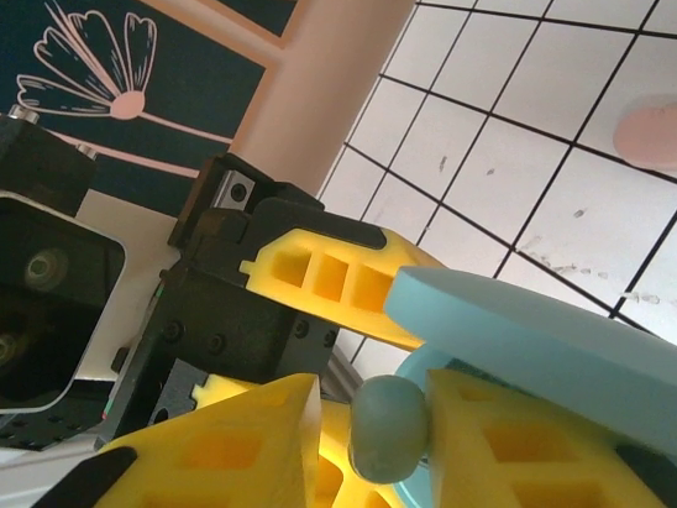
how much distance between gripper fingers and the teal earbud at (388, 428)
About 14 millimetres.

